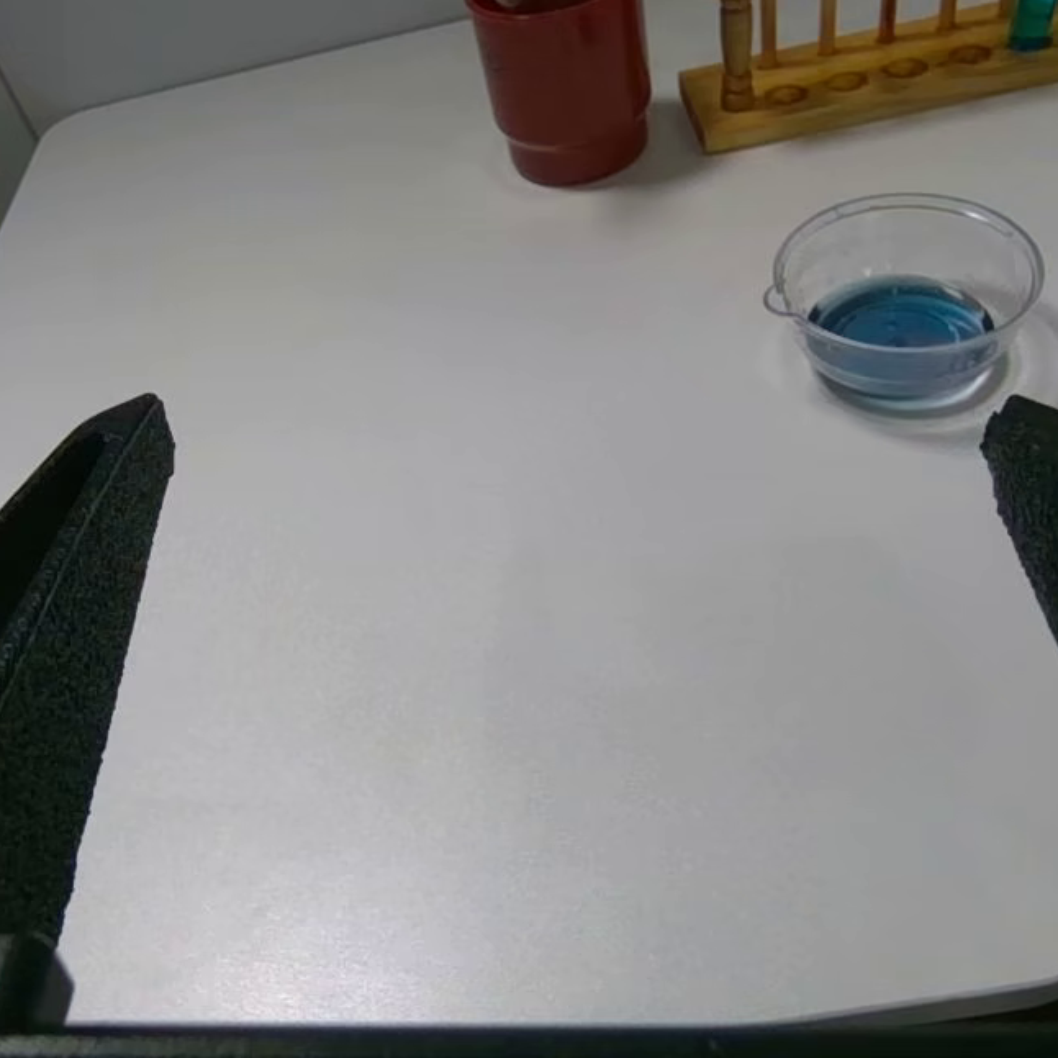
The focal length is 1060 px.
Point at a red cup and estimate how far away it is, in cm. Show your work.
Pixel: (564, 56)
Opposite edges: (486, 84), (643, 45)
Span in pixels = sqrt((643 - 486)^2 + (84 - 45)^2) = 162 px
Actual span ≈ 7.4 cm
Distance = focal length * actual span / span in pixels = 1060 * 7.4 / 162 = 48.4 cm
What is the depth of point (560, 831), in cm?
28.9
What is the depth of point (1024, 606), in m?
0.307
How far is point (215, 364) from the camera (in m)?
0.474
